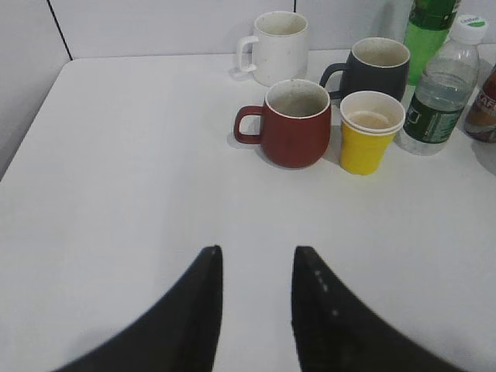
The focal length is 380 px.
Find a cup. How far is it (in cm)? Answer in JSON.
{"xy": [300, 122], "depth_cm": 42.6}
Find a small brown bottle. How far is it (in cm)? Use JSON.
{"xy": [481, 118], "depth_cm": 49.3}
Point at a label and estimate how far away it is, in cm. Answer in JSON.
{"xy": [429, 125], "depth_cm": 45.9}
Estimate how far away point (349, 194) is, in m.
0.446
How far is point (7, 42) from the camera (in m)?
0.531
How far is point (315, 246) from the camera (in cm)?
39.9
